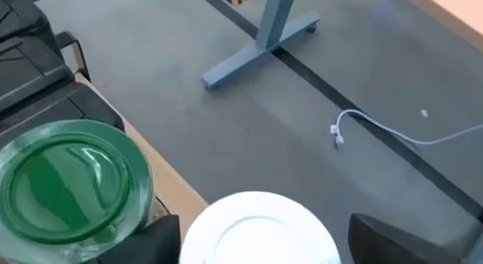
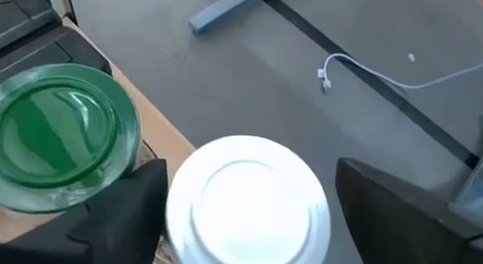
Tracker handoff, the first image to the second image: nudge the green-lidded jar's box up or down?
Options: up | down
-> up
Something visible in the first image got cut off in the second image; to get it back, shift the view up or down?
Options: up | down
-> up
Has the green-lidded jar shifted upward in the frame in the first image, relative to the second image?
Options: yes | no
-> no
